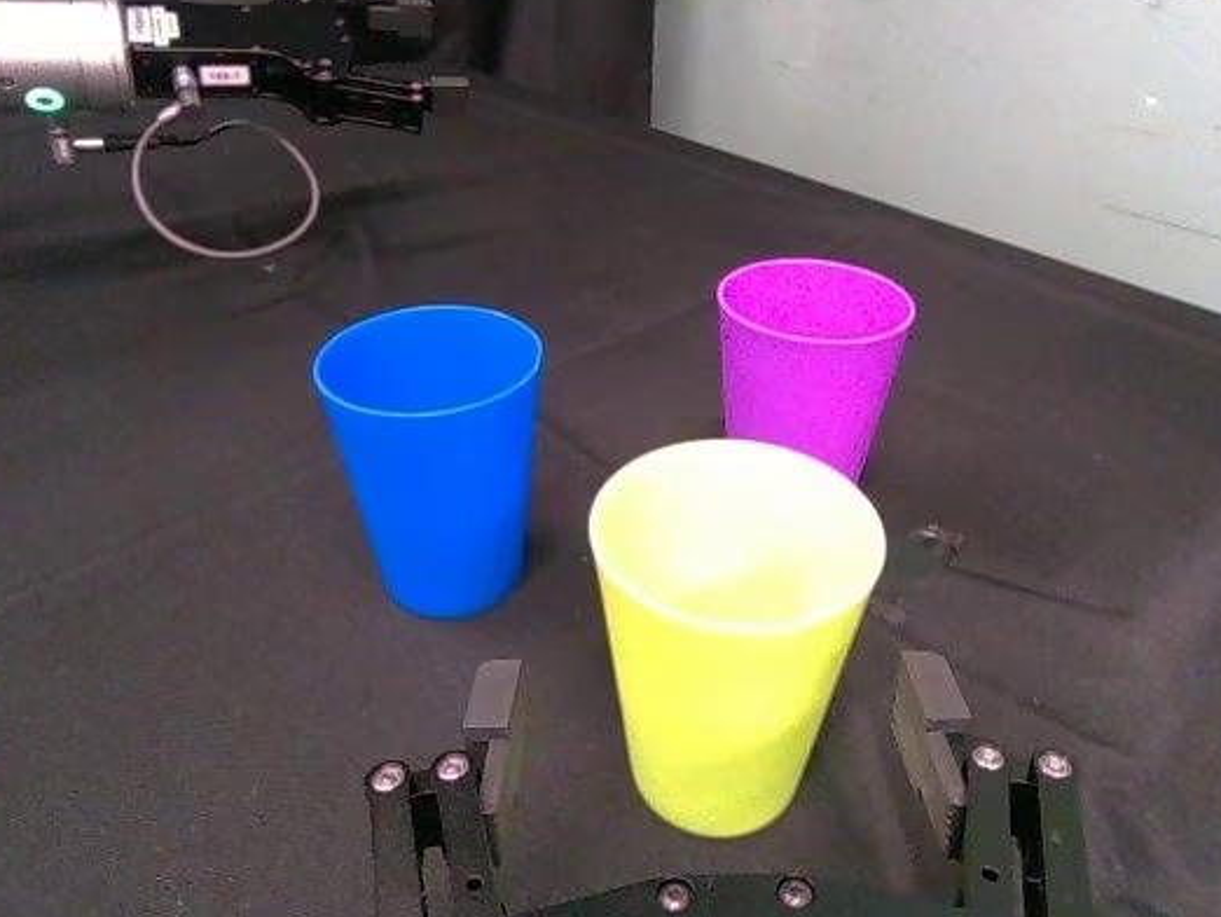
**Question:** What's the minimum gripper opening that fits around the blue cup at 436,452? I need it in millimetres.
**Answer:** A grasp on the blue cup at 436,452 requires a jaw opening of about 53 millimetres.

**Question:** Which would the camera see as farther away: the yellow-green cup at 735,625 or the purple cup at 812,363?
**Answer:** Given the yellow-green cup at 735,625 and the purple cup at 812,363, the farther one from the lens is the purple cup.

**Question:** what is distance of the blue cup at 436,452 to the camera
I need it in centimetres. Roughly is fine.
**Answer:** From the viewpoint of this photo, the blue cup at 436,452 is 24 centimetres away.

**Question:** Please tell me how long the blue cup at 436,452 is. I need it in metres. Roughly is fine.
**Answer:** The physical length of the blue cup at 436,452 comes to roughly 0.10 metres.

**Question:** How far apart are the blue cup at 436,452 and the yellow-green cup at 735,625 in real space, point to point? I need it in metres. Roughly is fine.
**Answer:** The blue cup at 436,452 and the yellow-green cup at 735,625 are 0.10 metres apart.

